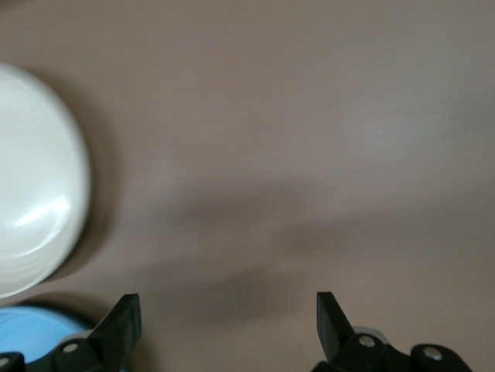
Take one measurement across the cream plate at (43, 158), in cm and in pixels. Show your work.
Real size ≈ 17.0 cm
Opposite edges: (44, 85), (44, 278)
Size in pixels = 278 − 85 = 193 px
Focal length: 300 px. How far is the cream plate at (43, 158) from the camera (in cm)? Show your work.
Depth = focal length × real size / size in pixels = 300 × 17.0 / 193 = 26.4 cm
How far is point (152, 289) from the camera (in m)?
0.26
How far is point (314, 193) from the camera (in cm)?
23.7
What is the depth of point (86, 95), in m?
0.26
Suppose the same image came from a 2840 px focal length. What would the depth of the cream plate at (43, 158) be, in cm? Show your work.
Depth = focal length × real size / size in pixels = 2840 × 17.0 / 193 = 250.2 cm
